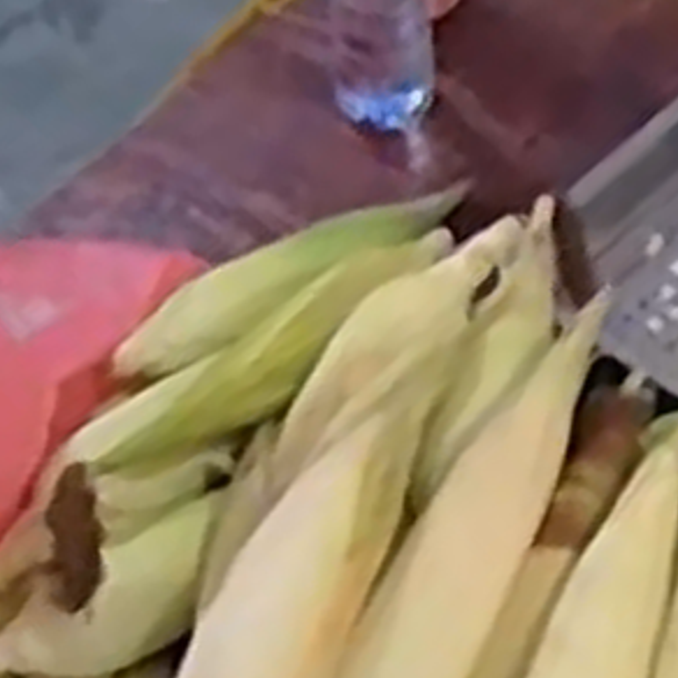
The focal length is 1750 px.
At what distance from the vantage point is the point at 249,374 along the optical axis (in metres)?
0.83

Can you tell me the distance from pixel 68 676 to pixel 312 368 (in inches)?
7.35

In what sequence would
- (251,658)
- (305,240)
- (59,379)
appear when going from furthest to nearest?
(305,240) → (59,379) → (251,658)

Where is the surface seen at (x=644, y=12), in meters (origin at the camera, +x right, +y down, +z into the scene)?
(0.213, -0.228, 1.233)

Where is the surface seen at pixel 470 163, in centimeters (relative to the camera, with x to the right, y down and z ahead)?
(8.4, -11.2, 112.7)

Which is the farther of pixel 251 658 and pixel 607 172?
pixel 607 172

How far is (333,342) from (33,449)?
0.516 feet

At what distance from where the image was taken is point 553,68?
48.07 inches

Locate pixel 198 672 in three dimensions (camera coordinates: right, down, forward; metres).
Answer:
(-0.056, 0.134, 0.696)

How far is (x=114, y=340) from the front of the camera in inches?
36.04

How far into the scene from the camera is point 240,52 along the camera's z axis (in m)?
1.24

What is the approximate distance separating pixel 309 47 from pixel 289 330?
0.42 m

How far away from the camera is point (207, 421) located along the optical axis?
0.82 m

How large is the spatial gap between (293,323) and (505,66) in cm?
42.6

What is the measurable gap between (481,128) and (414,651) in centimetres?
51.8

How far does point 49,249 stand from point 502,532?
1.177ft

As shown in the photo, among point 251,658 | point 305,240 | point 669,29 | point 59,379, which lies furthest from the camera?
point 669,29

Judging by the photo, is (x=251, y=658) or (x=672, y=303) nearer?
(x=251, y=658)

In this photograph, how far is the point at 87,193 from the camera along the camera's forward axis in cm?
111.6

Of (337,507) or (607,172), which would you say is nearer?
(337,507)

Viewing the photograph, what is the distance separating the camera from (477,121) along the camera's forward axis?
1176 millimetres

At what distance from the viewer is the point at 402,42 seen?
1.11m

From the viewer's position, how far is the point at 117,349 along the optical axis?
0.90 metres
